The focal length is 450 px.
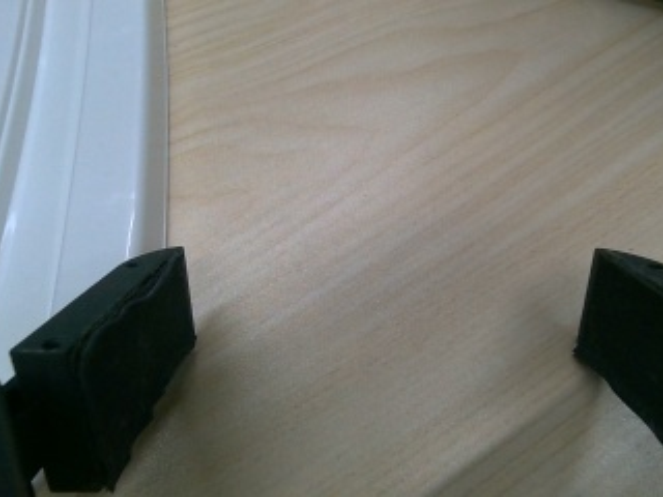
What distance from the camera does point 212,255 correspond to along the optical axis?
0.116 m

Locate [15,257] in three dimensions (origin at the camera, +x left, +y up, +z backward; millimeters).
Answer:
(80, -2, -116)

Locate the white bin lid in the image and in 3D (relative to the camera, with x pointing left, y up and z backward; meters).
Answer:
[21, 156], at (0.087, 0.026, -0.130)

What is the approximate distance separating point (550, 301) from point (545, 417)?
0.027 metres

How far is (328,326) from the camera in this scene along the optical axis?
0.350 ft

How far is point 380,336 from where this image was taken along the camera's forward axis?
0.344 feet

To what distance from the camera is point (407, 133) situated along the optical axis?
0.429ft

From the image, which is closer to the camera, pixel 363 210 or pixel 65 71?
pixel 363 210

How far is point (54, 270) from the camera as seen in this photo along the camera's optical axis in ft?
0.374

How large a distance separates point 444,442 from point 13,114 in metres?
0.149

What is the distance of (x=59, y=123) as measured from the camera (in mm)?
134

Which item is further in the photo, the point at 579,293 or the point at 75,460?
the point at 579,293

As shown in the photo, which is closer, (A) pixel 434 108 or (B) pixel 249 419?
(B) pixel 249 419

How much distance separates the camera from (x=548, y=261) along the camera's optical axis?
0.366 feet

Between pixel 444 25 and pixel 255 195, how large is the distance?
0.089m

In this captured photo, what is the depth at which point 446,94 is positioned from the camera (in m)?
0.137

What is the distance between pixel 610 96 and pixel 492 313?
0.275 ft

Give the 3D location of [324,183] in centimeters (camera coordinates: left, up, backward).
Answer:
(0.2, 1.8, -12.4)
